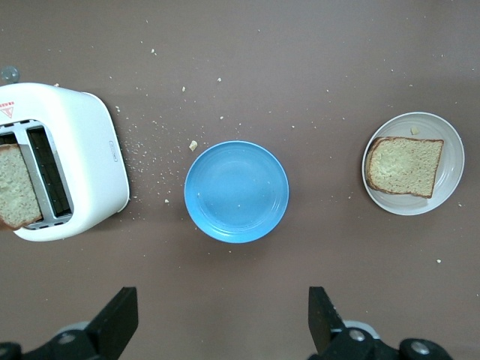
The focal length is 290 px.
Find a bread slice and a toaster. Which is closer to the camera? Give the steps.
Bread slice: pixel (402, 164), depth ≈ 54.4 cm
Toaster: pixel (61, 127), depth ≈ 39.2 cm
Depths: 39.2 < 54.4
Closer to the camera: toaster
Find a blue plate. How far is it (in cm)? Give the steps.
Location: (235, 183)
Edges: (184, 192), (288, 192)
Size in pixels = 288 − 184 = 104 px
True size ≈ 19.6 cm
Depth = focal length × true size ÷ size in pixels = 290 × 19.6 ÷ 104 = 54.7 cm
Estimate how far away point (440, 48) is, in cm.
53.3
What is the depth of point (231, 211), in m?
0.574
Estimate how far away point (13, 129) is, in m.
0.391
